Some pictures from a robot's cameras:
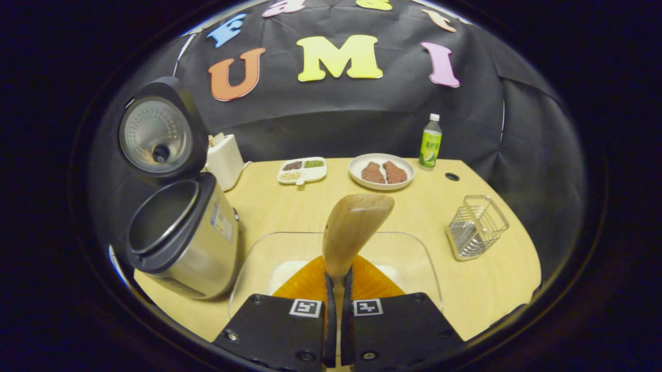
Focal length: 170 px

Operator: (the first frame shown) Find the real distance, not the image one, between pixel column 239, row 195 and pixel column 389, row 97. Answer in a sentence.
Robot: Between pixel column 239, row 195 and pixel column 389, row 97, the distance is 27.6 inches.
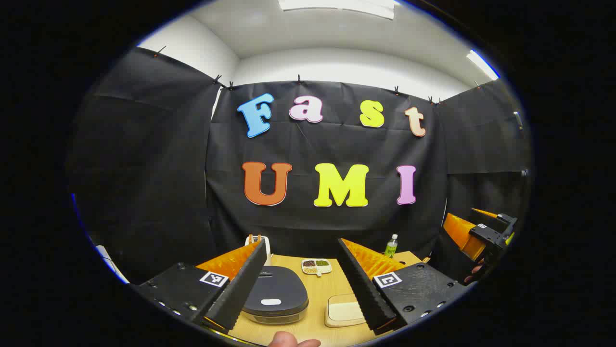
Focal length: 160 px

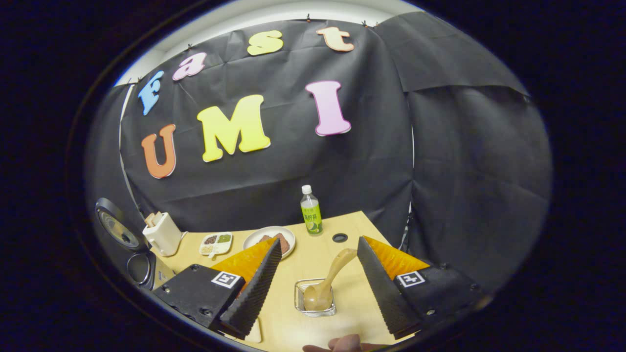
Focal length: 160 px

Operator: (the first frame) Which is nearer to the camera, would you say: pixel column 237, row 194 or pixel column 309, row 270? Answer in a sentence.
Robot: Between pixel column 237, row 194 and pixel column 309, row 270, the one that comes first in depth is pixel column 309, row 270.
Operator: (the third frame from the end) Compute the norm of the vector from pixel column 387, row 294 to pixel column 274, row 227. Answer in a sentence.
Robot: The segment joining pixel column 387, row 294 and pixel column 274, row 227 has a length of 12.4 inches.
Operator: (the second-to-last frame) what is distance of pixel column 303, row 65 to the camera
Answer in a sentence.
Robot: The camera is separated from pixel column 303, row 65 by 40.6 inches.
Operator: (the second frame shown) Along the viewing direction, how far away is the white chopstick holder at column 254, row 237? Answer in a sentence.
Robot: The range from the camera to the white chopstick holder at column 254, row 237 is 27.4 inches.
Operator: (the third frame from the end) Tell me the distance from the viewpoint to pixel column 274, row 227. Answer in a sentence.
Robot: Pixel column 274, row 227 appears at a camera distance of 13.5 inches.
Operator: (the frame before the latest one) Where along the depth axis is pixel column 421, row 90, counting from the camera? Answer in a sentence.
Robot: From where the picture was taken, pixel column 421, row 90 is about 35.8 inches away.
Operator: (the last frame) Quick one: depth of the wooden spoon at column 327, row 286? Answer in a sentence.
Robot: The depth at the wooden spoon at column 327, row 286 is 8.8 inches.
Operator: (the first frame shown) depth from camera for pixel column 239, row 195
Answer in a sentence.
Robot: The distance between the lens and pixel column 239, row 195 is 17.9 inches.
